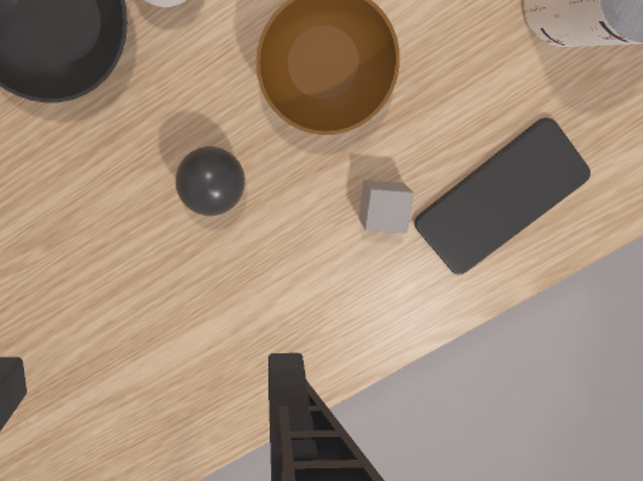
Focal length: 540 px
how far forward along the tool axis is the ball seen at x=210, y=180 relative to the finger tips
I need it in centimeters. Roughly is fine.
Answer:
27 cm
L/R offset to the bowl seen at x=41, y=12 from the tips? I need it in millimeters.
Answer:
140 mm to the left
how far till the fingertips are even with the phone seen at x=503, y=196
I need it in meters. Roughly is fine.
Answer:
0.32 m
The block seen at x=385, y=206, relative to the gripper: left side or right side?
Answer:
right
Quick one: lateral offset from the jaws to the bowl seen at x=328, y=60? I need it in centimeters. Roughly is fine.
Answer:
9 cm to the right
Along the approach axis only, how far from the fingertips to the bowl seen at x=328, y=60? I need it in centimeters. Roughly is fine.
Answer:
32 cm
